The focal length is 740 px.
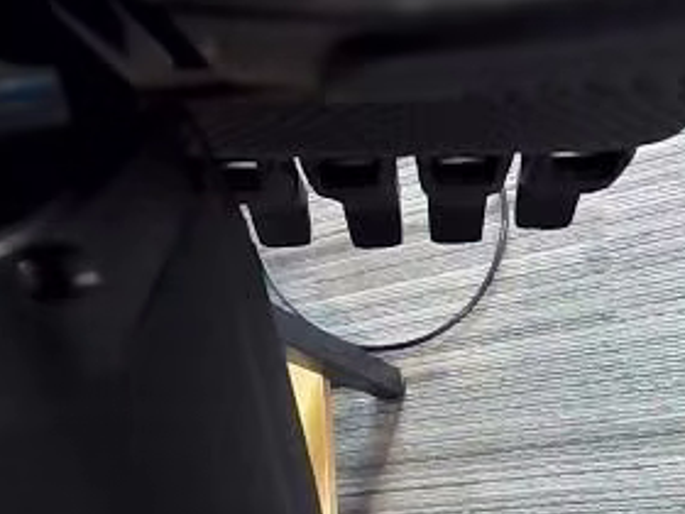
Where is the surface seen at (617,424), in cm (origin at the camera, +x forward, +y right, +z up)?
(53.1, 20.5, -12.4)

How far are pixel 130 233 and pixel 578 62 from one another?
3.3cm

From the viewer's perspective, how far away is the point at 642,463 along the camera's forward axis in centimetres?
51.5

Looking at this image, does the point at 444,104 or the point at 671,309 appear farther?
the point at 671,309

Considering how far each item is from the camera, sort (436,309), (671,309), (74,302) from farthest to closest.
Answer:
(436,309) → (671,309) → (74,302)

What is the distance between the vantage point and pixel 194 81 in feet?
0.181

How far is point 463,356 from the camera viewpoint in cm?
60.0

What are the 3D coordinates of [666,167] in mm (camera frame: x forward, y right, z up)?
(577, 253, 69)

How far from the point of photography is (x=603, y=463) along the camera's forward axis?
0.526 meters

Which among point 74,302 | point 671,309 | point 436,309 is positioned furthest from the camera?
point 436,309

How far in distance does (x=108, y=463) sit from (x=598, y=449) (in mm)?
541

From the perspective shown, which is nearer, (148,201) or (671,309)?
(148,201)

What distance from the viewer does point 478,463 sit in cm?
56.6

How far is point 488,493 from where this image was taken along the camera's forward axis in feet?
1.824

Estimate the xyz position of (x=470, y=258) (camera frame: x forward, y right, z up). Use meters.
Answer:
(0.625, 0.109, -0.001)

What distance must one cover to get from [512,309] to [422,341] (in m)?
0.081

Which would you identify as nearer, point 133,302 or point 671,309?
point 133,302

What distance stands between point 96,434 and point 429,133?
0.035 metres

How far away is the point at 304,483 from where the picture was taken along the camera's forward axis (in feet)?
0.225

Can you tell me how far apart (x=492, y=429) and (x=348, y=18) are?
55.5 centimetres

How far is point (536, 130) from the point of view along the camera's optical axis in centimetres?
6.3

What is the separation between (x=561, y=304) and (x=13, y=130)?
563 mm

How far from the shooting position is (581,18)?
4.9 cm
